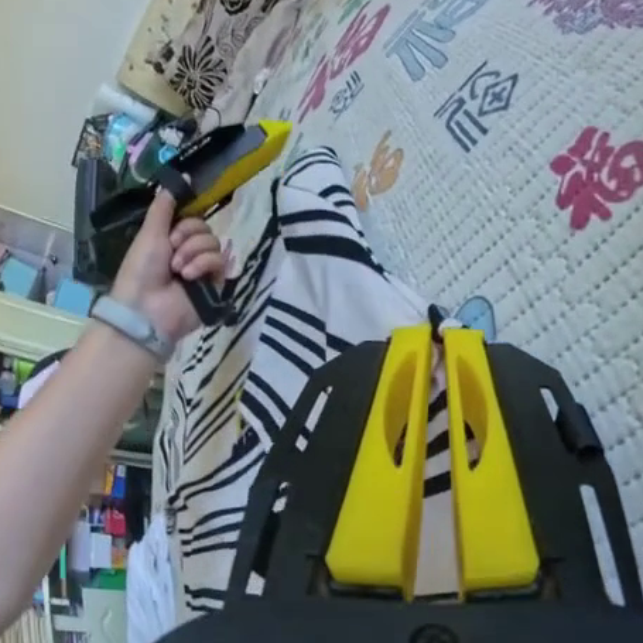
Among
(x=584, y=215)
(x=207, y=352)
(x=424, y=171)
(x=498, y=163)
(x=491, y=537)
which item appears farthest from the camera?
(x=207, y=352)

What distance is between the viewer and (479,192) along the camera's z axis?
209mm

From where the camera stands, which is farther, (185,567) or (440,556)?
(185,567)

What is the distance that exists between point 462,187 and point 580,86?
0.302ft

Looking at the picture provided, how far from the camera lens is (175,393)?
85.9 centimetres

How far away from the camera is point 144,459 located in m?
2.523

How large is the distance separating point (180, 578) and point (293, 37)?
1.496 metres

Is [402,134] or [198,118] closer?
[402,134]

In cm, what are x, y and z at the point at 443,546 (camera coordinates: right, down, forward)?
(5.4, 11.0, 16.8)

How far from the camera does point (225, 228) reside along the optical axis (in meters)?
0.835

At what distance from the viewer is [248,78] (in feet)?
4.550

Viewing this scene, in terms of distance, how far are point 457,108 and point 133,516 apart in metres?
3.133

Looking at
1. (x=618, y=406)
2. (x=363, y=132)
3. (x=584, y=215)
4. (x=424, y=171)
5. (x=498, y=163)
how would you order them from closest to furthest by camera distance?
(x=618, y=406), (x=584, y=215), (x=498, y=163), (x=424, y=171), (x=363, y=132)

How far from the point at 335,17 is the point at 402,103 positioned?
0.617 metres

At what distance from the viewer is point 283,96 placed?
2.713 ft

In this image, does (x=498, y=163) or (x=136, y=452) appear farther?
(x=136, y=452)

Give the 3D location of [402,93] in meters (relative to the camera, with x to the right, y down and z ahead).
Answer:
(0.064, -0.213, 0.333)

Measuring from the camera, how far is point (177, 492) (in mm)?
691

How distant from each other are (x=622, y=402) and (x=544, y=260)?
0.076m

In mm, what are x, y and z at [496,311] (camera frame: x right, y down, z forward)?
(84, -5, 178)

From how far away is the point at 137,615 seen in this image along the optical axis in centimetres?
66.7

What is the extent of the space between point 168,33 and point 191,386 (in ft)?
5.976

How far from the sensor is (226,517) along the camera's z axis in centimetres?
44.3
